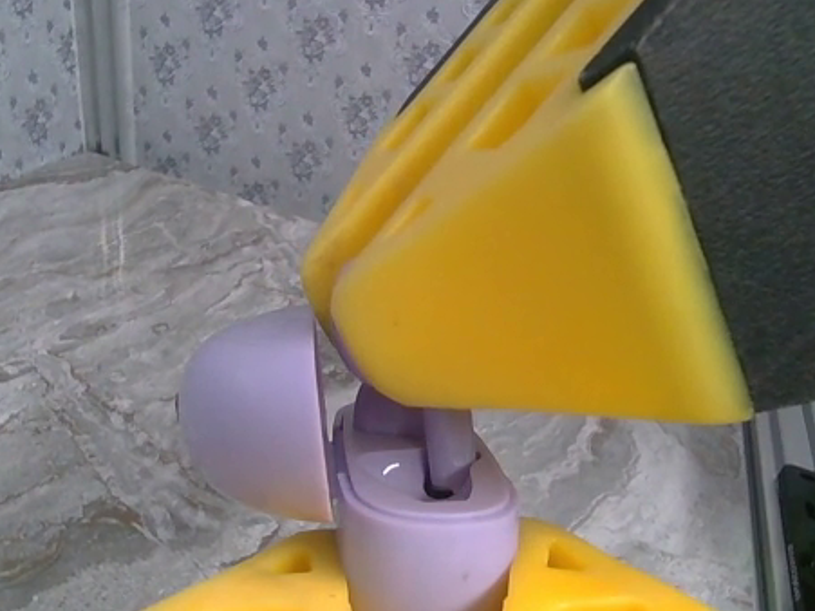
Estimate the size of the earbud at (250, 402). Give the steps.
Real span ≈ 2.1 cm
Endpoints: (242, 320), (261, 510)
Span in pixels = √((261 − 242)² + (510 − 320)²) = 191 px
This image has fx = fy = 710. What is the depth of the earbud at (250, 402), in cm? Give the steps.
Distance = focal length × real span ÷ span in pixels = 710 × 2.1 ÷ 191 = 7.8 cm
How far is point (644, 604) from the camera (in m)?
0.068
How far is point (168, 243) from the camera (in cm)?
64.2
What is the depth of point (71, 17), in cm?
74.2
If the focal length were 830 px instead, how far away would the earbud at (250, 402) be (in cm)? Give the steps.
Distance = focal length × real span ÷ span in pixels = 830 × 2.1 ÷ 191 = 9.1 cm
